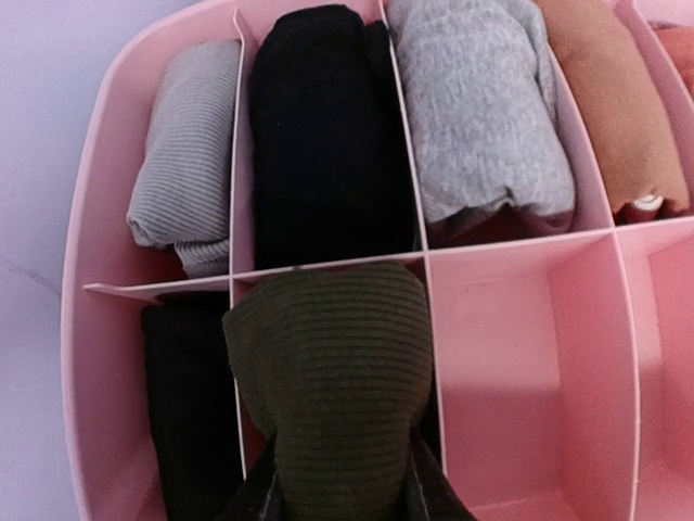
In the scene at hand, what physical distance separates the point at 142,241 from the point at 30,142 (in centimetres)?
15.8

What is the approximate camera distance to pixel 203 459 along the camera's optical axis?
0.351 feet

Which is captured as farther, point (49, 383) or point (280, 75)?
point (49, 383)

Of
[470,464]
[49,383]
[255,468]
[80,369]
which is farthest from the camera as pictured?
[49,383]

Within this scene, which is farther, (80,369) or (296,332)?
(80,369)

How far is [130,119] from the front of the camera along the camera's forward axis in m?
0.139

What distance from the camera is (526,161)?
95 mm

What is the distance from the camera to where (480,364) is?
14.8cm

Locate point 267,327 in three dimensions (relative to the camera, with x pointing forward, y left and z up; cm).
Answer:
(8.1, 1.7, -1.6)

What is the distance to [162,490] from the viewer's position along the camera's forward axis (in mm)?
116

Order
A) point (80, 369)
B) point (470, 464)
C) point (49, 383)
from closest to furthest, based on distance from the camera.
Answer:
point (80, 369) → point (470, 464) → point (49, 383)

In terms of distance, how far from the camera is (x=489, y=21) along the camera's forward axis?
103 mm

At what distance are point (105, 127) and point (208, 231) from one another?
71mm

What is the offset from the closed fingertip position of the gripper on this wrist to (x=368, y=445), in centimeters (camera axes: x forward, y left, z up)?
(-2.6, -0.4, 1.4)

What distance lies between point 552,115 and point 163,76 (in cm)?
16.2

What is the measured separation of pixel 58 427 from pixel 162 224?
0.665ft

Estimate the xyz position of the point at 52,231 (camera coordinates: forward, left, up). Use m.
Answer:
(0.201, 0.202, 0.017)

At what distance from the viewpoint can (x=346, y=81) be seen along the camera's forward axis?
0.119 metres

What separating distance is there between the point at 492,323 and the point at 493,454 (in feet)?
0.194

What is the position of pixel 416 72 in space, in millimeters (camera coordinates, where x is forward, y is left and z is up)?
(112, -24, 61)

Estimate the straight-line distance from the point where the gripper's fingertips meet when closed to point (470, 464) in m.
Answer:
0.082

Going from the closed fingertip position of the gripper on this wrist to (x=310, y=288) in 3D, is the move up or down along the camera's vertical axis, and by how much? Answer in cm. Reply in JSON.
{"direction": "up", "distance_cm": 4.5}

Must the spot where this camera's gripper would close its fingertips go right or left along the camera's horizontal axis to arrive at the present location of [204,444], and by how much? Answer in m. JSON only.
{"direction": "left", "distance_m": 0.048}

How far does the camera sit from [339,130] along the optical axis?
0.117 metres

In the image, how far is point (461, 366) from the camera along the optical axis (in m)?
0.149

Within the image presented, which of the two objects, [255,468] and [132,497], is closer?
[255,468]

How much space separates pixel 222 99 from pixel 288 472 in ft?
0.413
